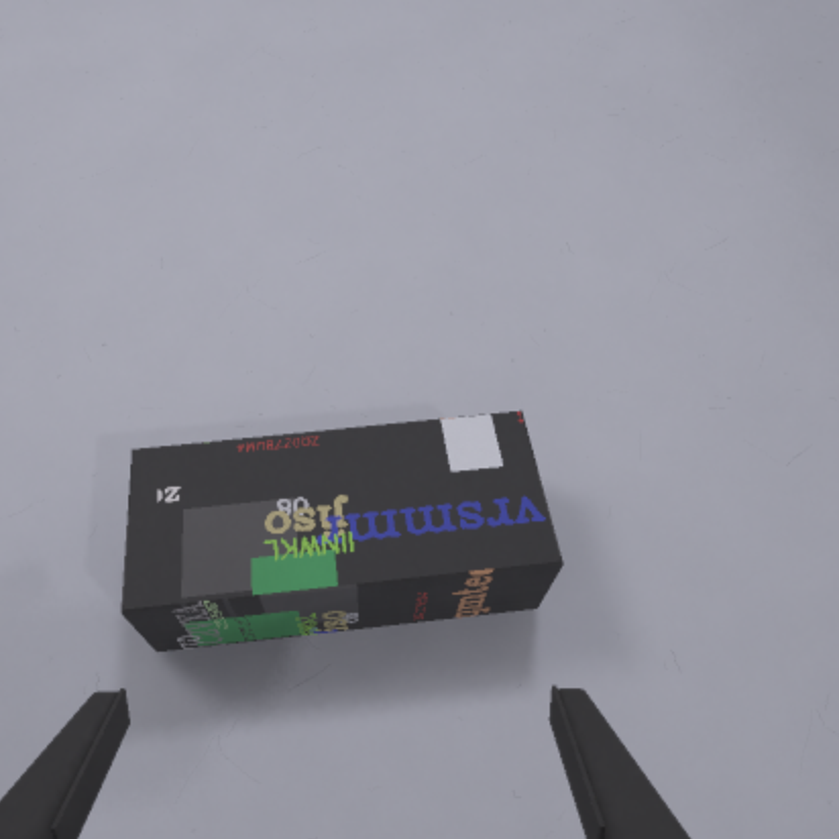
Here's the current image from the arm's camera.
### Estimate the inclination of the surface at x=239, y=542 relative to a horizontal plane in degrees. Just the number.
0

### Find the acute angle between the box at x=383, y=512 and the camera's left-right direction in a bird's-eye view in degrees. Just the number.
9

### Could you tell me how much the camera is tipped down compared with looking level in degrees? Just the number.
57

